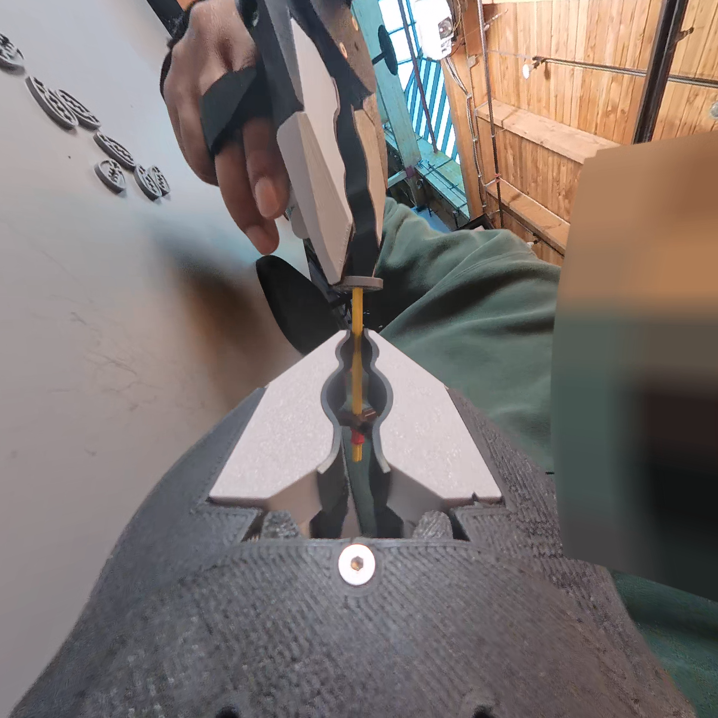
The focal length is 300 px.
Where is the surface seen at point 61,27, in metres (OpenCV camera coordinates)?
(-0.201, -0.224, 0.203)

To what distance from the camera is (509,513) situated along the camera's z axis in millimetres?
62

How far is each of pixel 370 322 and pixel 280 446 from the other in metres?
0.381

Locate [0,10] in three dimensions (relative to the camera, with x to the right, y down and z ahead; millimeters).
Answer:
(-192, -187, 162)

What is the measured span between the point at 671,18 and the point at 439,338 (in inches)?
119.49

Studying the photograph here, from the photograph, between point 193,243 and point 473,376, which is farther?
point 473,376

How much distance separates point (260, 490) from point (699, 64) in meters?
3.815

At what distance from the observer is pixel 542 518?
61mm

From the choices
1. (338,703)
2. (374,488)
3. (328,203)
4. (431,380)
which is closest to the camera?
(338,703)

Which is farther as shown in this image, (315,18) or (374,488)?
(374,488)

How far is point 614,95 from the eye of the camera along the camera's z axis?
2.797m

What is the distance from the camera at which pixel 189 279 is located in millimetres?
204

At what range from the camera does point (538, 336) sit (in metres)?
0.292

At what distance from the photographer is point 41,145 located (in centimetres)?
14.6

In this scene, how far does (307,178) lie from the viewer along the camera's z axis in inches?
4.76

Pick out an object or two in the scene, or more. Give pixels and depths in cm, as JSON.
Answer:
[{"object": "grey table", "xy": [78, 349], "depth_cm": 11.8}, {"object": "grey round disc", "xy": [360, 282], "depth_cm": 13.8}]

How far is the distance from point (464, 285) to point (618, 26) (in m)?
4.004

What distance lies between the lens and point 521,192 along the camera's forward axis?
16.388ft
